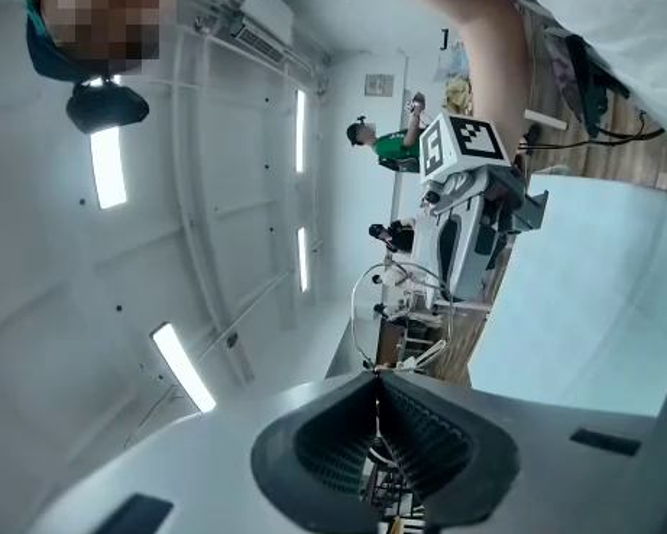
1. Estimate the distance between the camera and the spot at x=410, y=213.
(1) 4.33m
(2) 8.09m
(1) 4.33m
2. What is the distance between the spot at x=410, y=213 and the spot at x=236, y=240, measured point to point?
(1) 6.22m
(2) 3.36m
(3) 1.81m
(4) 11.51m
(2) 3.36m
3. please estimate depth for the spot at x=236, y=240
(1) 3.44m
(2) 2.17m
(1) 3.44m
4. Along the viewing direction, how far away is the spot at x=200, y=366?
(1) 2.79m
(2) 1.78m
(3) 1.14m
(1) 2.79m
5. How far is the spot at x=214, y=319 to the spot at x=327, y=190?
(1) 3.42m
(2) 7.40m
(1) 3.42m
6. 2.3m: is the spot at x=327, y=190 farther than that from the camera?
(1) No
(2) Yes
(2) Yes
